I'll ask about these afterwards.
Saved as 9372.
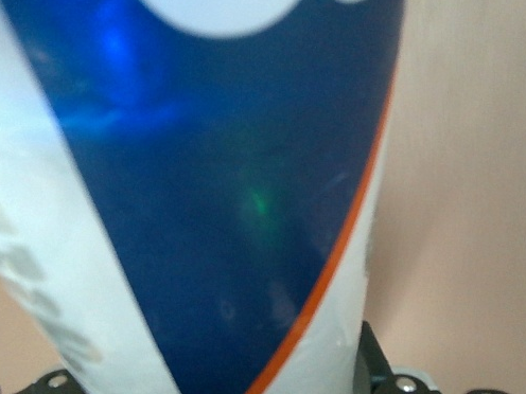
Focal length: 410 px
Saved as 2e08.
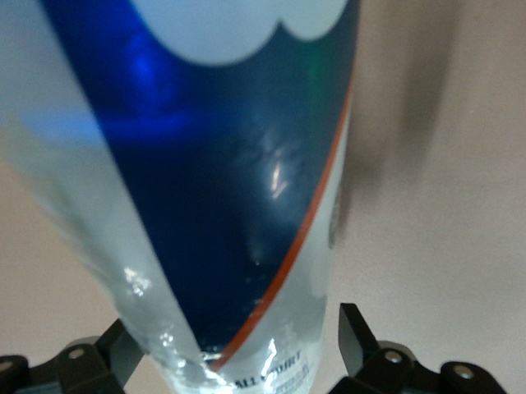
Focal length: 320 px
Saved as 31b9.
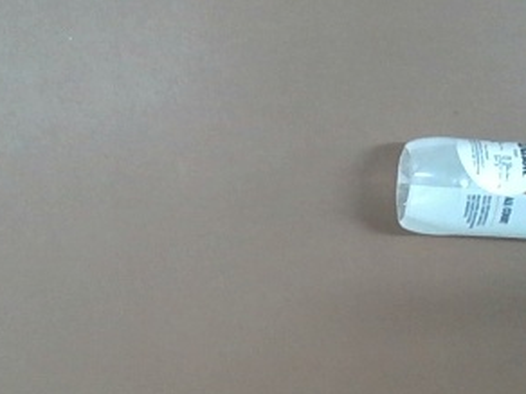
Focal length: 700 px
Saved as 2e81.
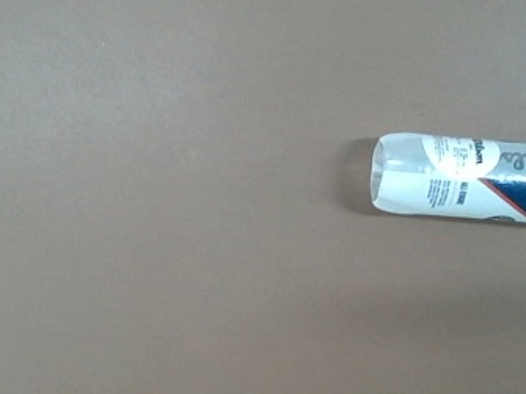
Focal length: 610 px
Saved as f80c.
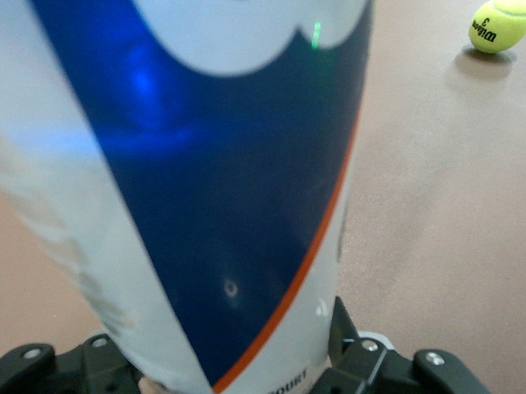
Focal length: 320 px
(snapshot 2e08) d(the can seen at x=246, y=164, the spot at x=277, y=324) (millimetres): 54
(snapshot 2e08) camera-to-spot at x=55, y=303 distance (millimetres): 188
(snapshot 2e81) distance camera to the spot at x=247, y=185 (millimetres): 619
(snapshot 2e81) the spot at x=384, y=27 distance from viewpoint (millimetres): 605
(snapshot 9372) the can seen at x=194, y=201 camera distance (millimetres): 68
